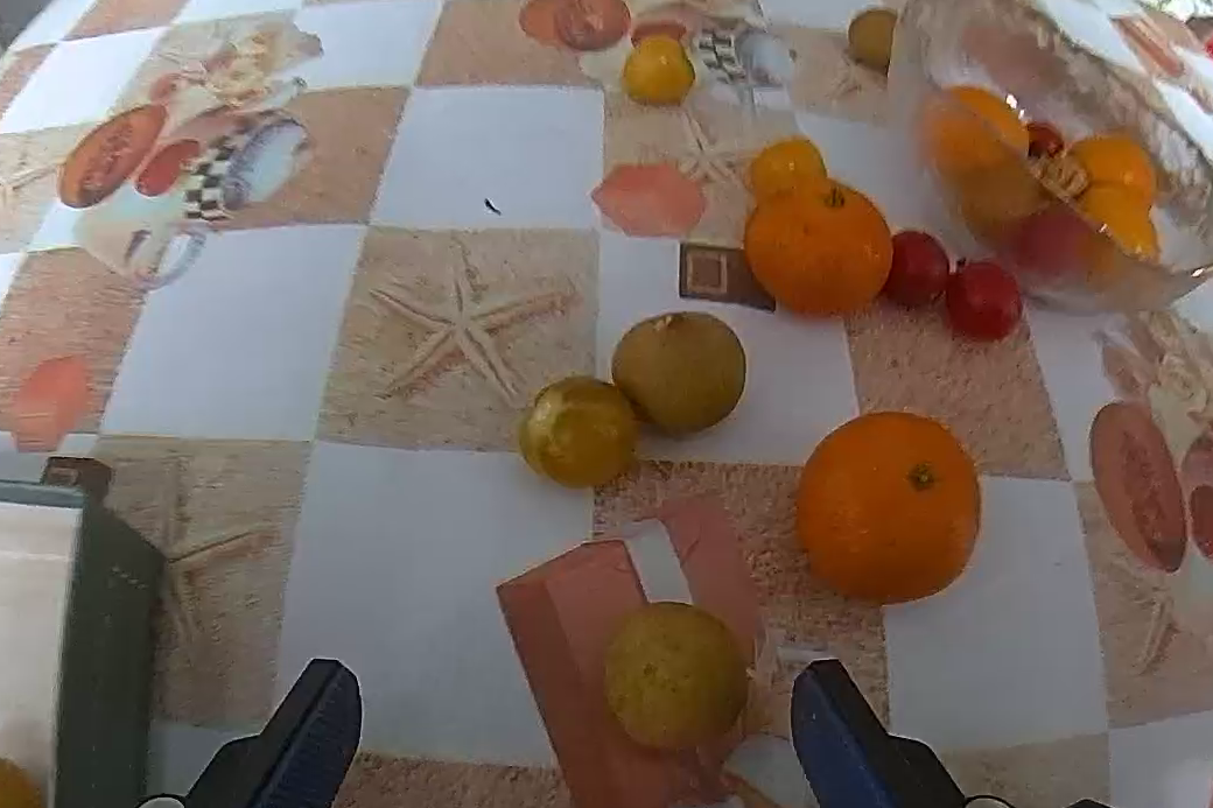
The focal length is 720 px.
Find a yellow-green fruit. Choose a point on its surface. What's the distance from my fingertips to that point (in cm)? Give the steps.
Where the fingertips would meet: pixel (573, 666), depth: about 13.1 cm
Yellow-green fruit: pixel (674, 675), depth: about 11.8 cm
Forward = object depth - fingertip depth = 11.8 - 13.1 = -1.3 cm
Right of the fingertips: about 1.7 cm
Down from the fingertips: about -0.1 cm
Straight-line distance = sqrt(forward^2 + right^2 + down^2) = sqrt((-1.3)^2 + 1.7^2 + (-0.1)^2) = 2.1 cm
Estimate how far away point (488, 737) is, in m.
0.13
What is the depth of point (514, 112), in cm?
20.4
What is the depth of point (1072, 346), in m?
0.18
